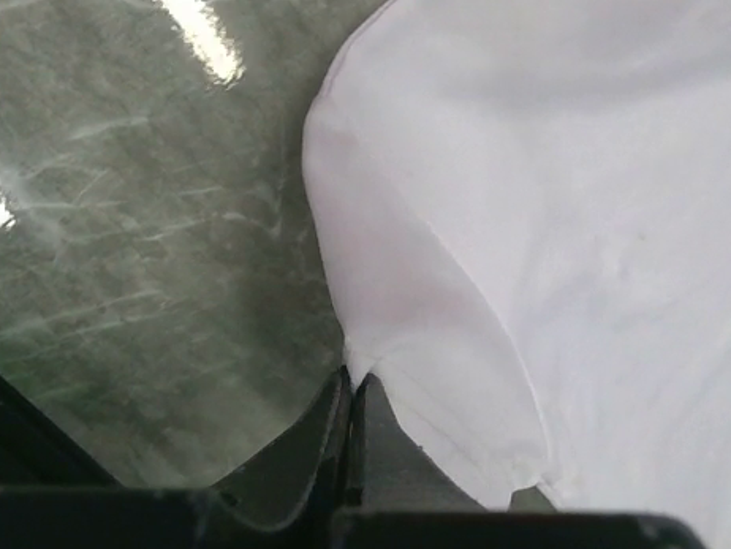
Taking depth into account, pixel (458, 171) and pixel (700, 32) are one hundred fifty-two millimetres apart.
The image puts pixel (458, 171) at a depth of two hundred eighty-six millimetres.
Looking at pixel (336, 132) and pixel (700, 32), what sits nearer the lens is pixel (336, 132).
The actual distance between pixel (336, 132) and pixel (147, 208) is close to eighty-one millimetres.
